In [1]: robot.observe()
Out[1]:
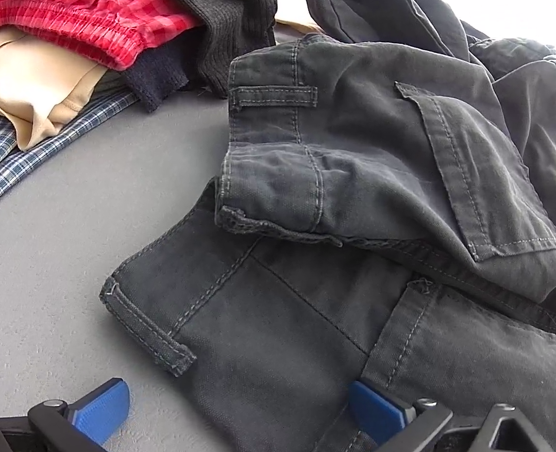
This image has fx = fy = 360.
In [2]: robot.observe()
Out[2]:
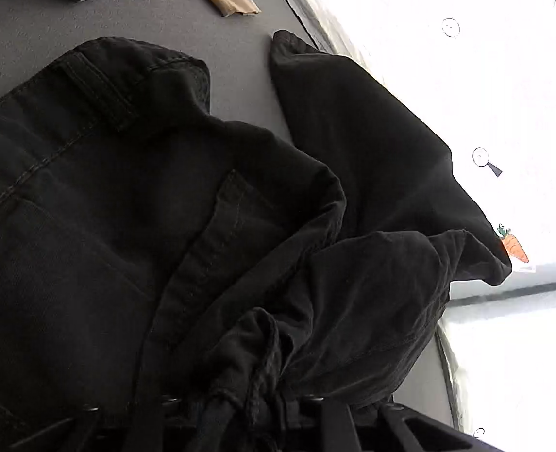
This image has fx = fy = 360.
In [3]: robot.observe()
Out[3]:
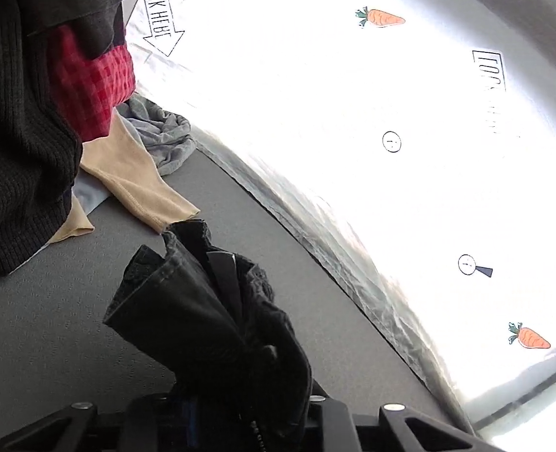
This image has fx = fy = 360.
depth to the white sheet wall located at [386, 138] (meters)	0.47
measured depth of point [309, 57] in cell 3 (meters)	0.49
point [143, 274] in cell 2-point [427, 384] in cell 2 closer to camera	point [143, 274] in cell 2
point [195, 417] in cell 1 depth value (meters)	0.15
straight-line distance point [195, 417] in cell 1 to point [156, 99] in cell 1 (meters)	0.23
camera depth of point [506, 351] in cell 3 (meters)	0.41
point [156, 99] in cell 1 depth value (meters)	0.26
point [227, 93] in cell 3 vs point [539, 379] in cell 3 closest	point [539, 379] in cell 3
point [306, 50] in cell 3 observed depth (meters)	0.49
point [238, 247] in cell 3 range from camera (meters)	0.41
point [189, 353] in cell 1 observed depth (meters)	0.14
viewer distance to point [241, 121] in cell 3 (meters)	0.55
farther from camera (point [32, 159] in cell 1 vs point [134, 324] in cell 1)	point [32, 159] in cell 1
